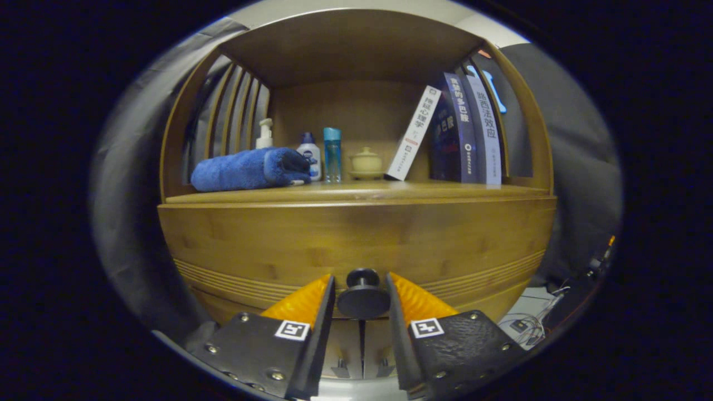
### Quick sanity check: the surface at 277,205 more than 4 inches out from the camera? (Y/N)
Y

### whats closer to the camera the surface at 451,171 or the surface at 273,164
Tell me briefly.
Going with the surface at 273,164.

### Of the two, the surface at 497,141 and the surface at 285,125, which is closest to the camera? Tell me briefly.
The nearer one is the surface at 497,141.

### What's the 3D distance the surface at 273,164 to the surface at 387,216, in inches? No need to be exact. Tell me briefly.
Best guess: 7 inches.

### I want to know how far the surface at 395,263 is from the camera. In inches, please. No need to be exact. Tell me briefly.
The camera is 6 inches from the surface at 395,263.

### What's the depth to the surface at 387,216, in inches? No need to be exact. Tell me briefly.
It's 6 inches away.

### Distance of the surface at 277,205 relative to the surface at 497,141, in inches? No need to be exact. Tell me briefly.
Somewhere around 14 inches.

